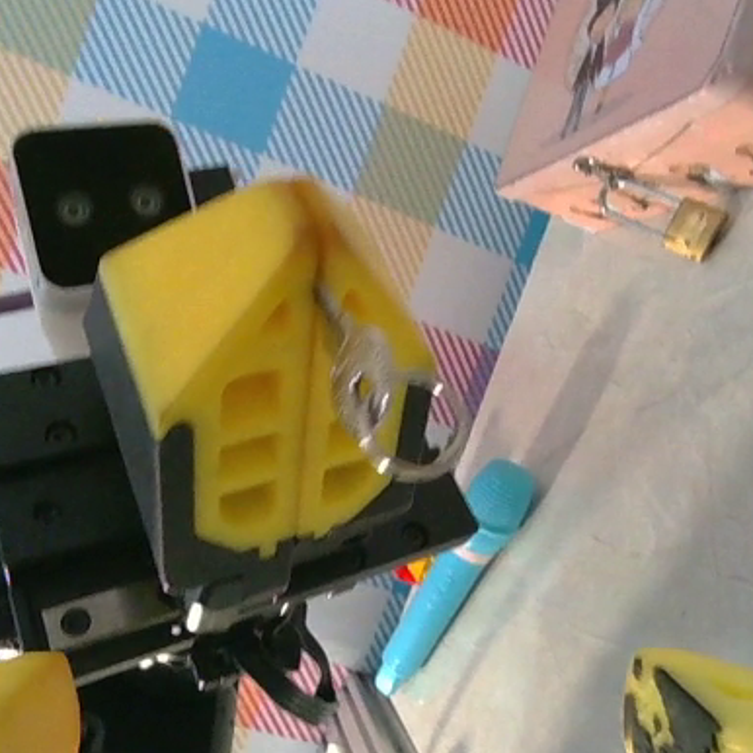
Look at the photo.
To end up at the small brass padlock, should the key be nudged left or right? right
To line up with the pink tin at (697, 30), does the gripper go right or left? right
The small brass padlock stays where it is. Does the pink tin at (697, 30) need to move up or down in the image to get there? down
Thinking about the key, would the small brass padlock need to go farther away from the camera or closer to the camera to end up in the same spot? closer
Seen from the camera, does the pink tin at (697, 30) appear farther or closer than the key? farther
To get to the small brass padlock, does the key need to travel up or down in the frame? up
